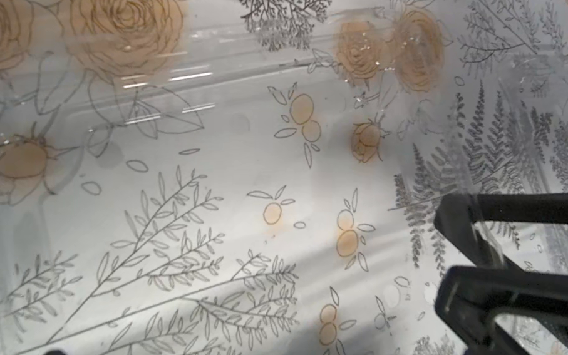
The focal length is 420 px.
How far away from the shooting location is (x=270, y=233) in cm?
17.3

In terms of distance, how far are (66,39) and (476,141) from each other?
21.7 centimetres

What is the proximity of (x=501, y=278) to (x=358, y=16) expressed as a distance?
0.118 m

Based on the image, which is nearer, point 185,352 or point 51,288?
point 51,288

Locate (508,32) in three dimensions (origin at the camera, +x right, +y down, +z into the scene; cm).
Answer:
(13.7, -8.4, 26.0)

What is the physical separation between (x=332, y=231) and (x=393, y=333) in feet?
0.206

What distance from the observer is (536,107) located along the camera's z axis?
0.927 ft

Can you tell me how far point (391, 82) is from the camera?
0.675ft

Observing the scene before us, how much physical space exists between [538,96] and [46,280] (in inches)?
11.61

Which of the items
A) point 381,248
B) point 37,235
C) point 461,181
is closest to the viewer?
point 37,235

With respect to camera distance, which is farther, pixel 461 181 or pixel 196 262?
pixel 461 181

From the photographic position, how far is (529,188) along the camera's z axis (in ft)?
0.924

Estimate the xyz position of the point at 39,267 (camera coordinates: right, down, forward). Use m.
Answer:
(-0.074, 0.025, 0.127)

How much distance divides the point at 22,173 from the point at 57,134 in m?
0.014

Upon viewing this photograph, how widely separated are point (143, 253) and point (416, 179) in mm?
139

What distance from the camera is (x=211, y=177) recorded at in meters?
0.156

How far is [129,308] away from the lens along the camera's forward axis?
0.471 ft

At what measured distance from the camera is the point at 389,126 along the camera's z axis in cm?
20.7

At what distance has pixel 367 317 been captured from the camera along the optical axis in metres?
0.207

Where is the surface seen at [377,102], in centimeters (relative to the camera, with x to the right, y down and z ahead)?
(4.4, -3.4, 20.2)

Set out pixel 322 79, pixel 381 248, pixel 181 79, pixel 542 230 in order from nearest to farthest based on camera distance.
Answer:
pixel 181 79 < pixel 322 79 < pixel 381 248 < pixel 542 230

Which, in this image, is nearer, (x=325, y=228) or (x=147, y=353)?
(x=147, y=353)

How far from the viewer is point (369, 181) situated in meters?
0.202
